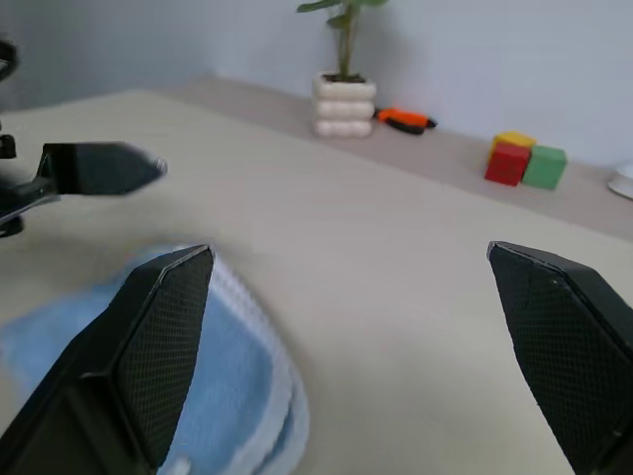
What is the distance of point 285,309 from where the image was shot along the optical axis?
272mm

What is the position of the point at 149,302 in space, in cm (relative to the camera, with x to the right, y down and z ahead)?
(-2.9, 1.1, 6.7)

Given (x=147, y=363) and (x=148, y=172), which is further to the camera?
(x=148, y=172)

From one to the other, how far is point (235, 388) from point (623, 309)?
0.604 ft

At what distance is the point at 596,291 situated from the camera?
0.229ft

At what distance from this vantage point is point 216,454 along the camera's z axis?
0.179 m

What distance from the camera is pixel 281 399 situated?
207 mm

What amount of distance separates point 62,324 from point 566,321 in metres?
0.275

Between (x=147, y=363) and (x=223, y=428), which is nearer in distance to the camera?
(x=147, y=363)

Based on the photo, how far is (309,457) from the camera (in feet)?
0.602

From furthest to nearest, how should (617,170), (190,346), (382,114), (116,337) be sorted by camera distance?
(382,114), (617,170), (190,346), (116,337)

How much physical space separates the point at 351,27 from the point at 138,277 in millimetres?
621

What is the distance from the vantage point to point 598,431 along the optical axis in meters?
0.064

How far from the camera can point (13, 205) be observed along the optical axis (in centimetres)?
19.0

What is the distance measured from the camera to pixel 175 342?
0.075m

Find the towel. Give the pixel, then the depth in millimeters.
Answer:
[237, 378], 214 millimeters

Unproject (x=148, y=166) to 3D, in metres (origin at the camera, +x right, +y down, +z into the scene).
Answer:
(-0.087, -0.037, 0.201)

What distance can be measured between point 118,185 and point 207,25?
2.491ft
